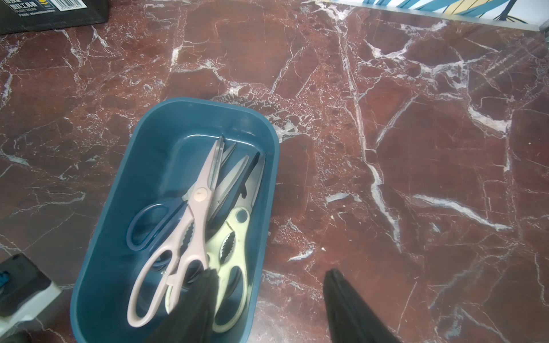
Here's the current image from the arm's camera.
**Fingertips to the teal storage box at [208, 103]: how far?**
19.8 cm

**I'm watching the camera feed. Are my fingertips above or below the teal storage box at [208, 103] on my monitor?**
below

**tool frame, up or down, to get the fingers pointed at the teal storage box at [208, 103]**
up

